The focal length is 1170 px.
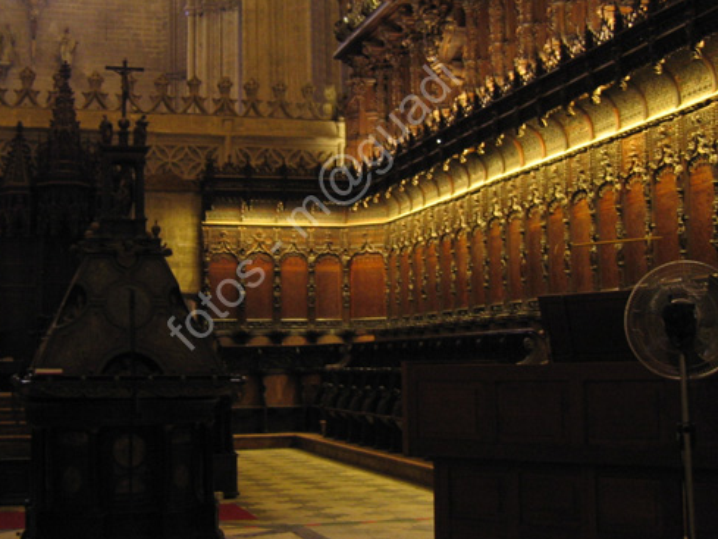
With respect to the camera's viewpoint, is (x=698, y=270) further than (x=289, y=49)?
No

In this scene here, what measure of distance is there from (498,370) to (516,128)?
351 inches

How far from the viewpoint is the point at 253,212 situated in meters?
17.9

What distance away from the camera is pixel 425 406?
175 inches

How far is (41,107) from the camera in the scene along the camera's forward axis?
17.8 meters

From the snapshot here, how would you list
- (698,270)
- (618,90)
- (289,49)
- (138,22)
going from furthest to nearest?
(138,22)
(289,49)
(618,90)
(698,270)

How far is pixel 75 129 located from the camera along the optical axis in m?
16.3

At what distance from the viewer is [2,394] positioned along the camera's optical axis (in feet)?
41.7

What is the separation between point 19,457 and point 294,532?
314cm

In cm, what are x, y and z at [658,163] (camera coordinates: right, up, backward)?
(267, 94, -1046)

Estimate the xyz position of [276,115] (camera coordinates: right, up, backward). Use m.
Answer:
(-1.50, 2.81, -21.13)

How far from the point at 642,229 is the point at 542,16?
4.02 m

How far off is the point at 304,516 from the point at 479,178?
23.2ft

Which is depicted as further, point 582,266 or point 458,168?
point 458,168

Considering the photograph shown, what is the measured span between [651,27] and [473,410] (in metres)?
6.41

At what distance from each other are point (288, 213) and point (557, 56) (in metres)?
6.81

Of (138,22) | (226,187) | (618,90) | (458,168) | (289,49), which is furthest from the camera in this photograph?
(138,22)

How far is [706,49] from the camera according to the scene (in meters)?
9.37

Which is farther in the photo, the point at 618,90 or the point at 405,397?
the point at 618,90

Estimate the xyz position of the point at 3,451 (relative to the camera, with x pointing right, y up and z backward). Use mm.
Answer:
(-2998, -1536, -9804)

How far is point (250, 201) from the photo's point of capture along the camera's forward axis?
58.8 feet

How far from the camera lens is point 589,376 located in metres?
4.04

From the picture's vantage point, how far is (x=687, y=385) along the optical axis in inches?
148
